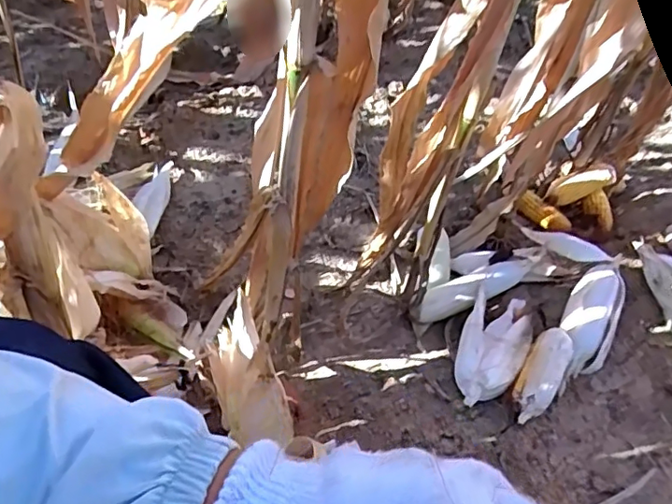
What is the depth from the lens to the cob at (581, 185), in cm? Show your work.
Edges: (547, 198), (614, 170)
True size across the view ≈ 16.5 cm
Apparent size = √((614 - 547)² + (198 - 170)²) = 73 px
Focal length ≈ 550 px
Depth = focal length × true size / apparent size = 550 × 16.5 / 73 = 124.3 cm
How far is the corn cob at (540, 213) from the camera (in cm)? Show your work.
Edges: (521, 194), (570, 230)
True size across the view ≈ 13.4 cm
Apparent size = √((570 - 521)² + (230 - 194)²) = 61 px
Depth = focal length × true size / apparent size = 550 × 13.4 / 61 = 120.8 cm
